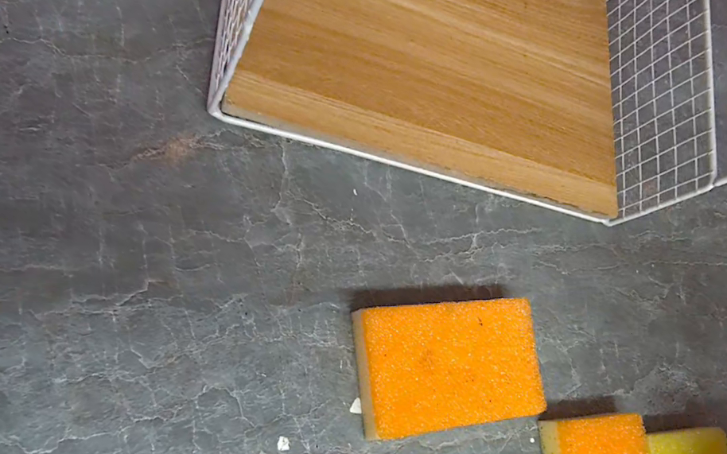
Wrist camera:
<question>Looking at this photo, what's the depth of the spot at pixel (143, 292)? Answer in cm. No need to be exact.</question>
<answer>around 26cm</answer>
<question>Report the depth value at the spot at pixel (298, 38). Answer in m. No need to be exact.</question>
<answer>around 0.33m</answer>
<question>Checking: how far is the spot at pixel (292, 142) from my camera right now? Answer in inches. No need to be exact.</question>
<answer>around 13in</answer>
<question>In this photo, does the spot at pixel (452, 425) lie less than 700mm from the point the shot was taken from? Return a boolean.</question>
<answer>true</answer>
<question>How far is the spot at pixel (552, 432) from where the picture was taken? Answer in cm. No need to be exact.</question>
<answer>around 34cm</answer>
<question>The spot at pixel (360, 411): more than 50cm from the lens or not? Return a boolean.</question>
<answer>false</answer>
